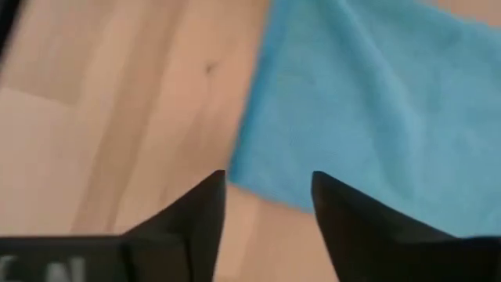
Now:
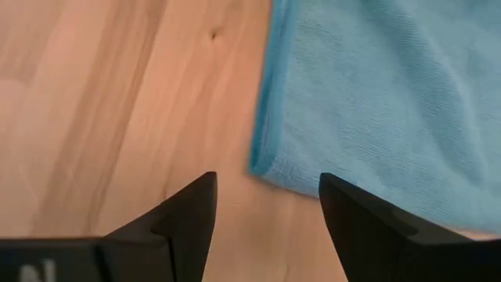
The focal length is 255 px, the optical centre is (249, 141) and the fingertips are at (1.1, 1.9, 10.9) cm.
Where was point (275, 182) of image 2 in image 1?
[246, 189]
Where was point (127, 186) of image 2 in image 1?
[140, 187]
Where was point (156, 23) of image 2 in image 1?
[166, 59]
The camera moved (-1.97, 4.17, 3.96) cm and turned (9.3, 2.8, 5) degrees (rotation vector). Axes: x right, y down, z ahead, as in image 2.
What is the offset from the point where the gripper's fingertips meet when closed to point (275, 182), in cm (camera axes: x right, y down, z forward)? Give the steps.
Match in image 1: (246, 189)
Lens distortion: small
With the camera's turn undone = (246, 189) rotated by (-9.3, -2.8, -5) degrees = (239, 234)
Parallax in y = 234 - 182 = 52 px
Pixels from centre = 234 - 141 = 93 px
Depth = (focal length × move down - pixels from centre × move ahead) / parallax = (255 × 4.17 - 93 × 3.96) / 52 = (1063.35 - 368.28) / 52 = 695.07 / 52 = 13.4 cm
Right of the camera = (x - centre x) × depth / focal length = (275 - 249) × 13.4 / 255 = 1.4 cm
Down from the camera = (y - centre y) × depth / focal length = (182 - 141) × 13.4 / 255 = 2.2 cm
Offset = (right, down, depth) - fingertips = (1.4, 2.2, 13.4) - (1.1, 1.9, 10.9) = (0.3, 0.3, 2.5) cm
Between the fingers? no
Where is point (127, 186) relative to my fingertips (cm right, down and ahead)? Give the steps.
Match in image 1: (140, 187)
Lens distortion: small
With the camera's turn undone = (140, 187) rotated by (-9.3, -2.8, -5) degrees = (126, 244)
Parallax in y = 244 - 186 = 58 px
Pixels from centre = 244 - 141 = 103 px
Depth = (focal length × move down - pixels from centre × move ahead) / parallax = (255 × 4.17 - 103 × 3.96) / 58 = (1063.35 - 407.88) / 58 = 655.47 / 58 = 11.3 cm
Right of the camera = (x - centre x) × depth / focal length = (127 - 249) × 11.3 / 255 = -5.4 cm
Down from the camera = (y - centre y) × depth / focal length = (186 - 141) × 11.3 / 255 = 2.0 cm
Offset = (right, down, depth) - fingertips = (-5.4, 2.0, 11.3) - (1.1, 1.9, 10.9) = (-6.5, 0.1, 0.4) cm
Between the fingers? no
